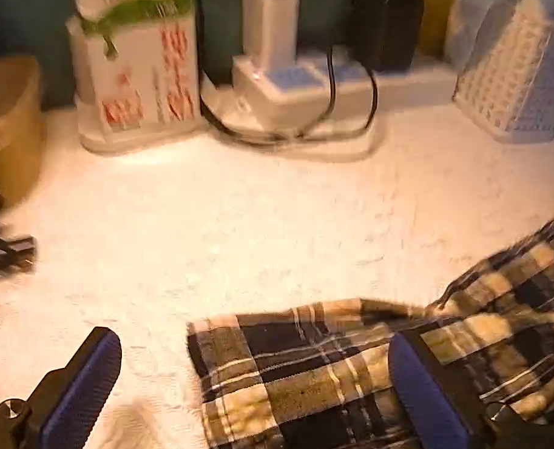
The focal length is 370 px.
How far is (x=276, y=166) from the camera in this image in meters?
0.22

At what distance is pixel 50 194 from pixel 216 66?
0.527ft

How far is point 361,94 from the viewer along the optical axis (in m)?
0.25

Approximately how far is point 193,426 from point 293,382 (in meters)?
0.05

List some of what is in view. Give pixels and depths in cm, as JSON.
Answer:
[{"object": "plaid pants", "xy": [340, 418], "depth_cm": 10.7}, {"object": "white textured worktop", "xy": [198, 245], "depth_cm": 17.9}]

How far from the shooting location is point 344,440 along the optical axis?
106mm

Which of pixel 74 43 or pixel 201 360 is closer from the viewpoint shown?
pixel 201 360

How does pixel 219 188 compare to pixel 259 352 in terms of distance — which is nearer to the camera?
pixel 259 352

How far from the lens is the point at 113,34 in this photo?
16.9cm

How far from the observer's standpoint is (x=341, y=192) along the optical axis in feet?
0.69

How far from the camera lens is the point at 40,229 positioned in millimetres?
174

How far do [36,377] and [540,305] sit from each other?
9.68 inches

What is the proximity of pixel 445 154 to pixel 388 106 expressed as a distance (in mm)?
60

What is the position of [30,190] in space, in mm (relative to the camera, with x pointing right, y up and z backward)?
(-149, 22, -190)

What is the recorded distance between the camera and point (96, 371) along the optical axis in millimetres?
89

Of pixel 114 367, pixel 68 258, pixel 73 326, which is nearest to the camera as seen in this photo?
pixel 114 367

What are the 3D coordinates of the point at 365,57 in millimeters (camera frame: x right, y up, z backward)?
(69, 128, -262)

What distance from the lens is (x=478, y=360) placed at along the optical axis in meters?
0.12
